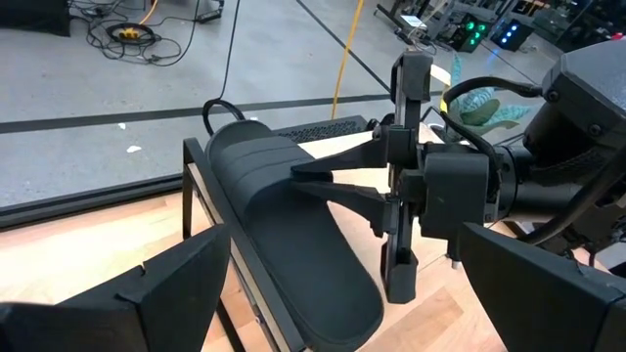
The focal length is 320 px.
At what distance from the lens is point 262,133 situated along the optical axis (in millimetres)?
333

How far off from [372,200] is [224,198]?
0.394 ft

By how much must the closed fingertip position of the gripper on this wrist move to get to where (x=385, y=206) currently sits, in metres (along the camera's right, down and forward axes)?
(0.040, 0.001, 0.119)

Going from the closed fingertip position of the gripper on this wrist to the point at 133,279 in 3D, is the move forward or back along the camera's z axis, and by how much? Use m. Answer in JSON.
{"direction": "back", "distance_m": 0.043}

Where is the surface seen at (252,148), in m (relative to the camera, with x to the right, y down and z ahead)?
(-0.056, -0.028, 0.283)

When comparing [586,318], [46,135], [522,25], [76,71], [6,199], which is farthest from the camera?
[522,25]

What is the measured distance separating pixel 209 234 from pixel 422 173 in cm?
16.5

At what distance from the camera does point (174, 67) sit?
206.8cm

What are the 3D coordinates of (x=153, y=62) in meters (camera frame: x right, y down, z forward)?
(-1.052, -0.759, 2.032)

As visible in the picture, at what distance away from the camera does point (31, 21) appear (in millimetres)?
1793

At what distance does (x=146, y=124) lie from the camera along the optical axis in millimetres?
1656

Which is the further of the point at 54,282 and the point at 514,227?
the point at 514,227

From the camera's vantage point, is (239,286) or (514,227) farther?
(514,227)

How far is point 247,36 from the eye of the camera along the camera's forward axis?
2717 millimetres

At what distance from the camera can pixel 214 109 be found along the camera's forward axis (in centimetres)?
182.3

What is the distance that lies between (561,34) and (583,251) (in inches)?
199.67

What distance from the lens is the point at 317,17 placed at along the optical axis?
11.834 feet

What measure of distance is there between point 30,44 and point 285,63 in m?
1.62

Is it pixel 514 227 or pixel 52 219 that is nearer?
pixel 52 219

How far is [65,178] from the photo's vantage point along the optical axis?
4.261 feet

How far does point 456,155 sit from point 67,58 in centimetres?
226.1

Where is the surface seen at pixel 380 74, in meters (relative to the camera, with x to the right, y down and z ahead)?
(0.652, -1.059, 3.200)

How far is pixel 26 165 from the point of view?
4.195 ft

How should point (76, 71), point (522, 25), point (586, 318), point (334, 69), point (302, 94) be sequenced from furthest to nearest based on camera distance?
point (522, 25) → point (334, 69) → point (302, 94) → point (76, 71) → point (586, 318)

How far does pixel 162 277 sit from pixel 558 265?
0.09 m

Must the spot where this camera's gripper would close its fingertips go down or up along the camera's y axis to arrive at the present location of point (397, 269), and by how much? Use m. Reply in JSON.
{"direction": "down", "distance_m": 0.047}

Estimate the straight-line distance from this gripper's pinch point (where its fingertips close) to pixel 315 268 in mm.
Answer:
151
